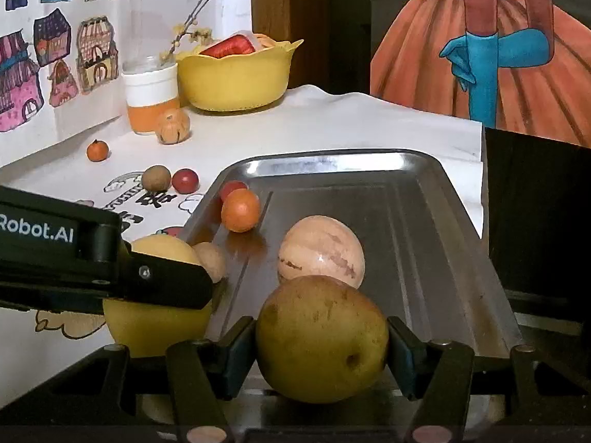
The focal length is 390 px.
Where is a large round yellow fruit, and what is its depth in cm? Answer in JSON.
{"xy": [320, 334], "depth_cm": 11.4}
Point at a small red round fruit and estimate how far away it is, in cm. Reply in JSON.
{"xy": [185, 181], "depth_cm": 33.3}
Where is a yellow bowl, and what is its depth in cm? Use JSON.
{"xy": [234, 83], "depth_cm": 50.7}
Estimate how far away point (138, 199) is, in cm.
33.5
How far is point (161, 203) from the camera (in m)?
0.327
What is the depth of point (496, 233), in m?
0.941
